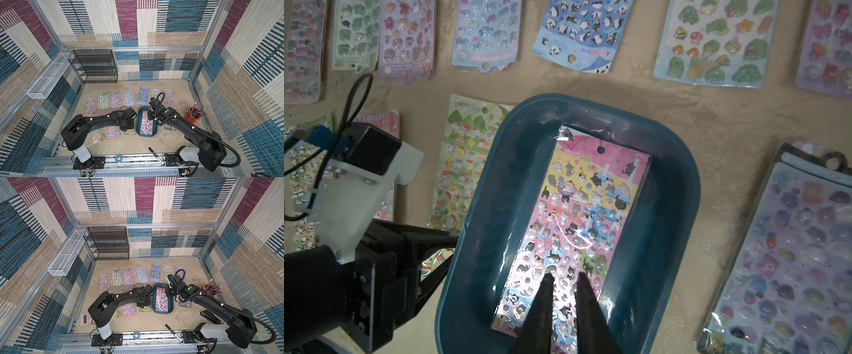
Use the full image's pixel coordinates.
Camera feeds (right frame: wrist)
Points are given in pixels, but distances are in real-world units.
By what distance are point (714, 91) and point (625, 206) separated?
13.9 centimetres

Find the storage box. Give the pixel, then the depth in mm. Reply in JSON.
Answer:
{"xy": [499, 190], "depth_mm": 200}

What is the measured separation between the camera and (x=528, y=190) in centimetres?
23.2

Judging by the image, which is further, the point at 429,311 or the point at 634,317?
the point at 429,311

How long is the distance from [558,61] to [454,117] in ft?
0.500

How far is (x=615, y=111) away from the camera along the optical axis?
15.8 centimetres

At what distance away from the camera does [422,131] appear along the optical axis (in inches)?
10.89

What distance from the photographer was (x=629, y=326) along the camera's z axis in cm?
17.7

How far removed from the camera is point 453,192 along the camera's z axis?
258 millimetres

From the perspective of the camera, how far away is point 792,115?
7.20 inches

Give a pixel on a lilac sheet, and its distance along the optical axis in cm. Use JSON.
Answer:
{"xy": [791, 260], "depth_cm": 17.4}

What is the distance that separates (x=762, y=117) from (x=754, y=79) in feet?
0.113

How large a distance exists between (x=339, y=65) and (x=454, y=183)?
0.947 ft

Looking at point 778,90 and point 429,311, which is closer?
point 778,90

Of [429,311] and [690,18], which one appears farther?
[429,311]

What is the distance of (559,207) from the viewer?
0.724 feet

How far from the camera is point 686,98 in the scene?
204 millimetres

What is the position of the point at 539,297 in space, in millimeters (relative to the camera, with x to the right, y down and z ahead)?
(-10, 44, 78)

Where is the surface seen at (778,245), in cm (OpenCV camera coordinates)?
(19.0, 5.8, 17.7)
